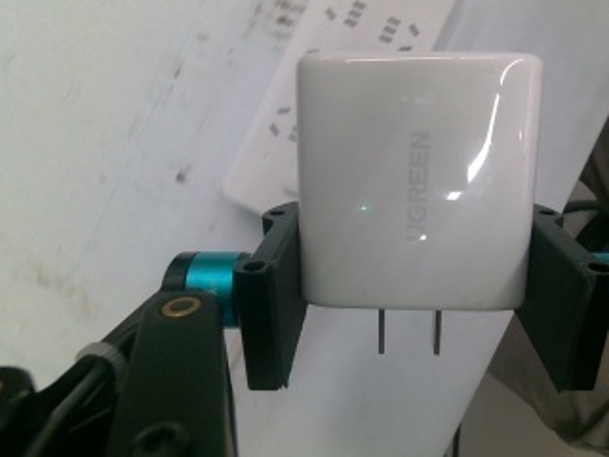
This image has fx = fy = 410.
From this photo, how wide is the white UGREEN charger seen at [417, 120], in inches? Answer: 2.1 inches
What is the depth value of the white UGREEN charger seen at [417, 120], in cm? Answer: 8.8 centimeters
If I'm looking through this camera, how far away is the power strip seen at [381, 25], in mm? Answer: 265 millimeters
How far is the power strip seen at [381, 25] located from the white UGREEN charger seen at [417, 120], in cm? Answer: 20.6 centimeters
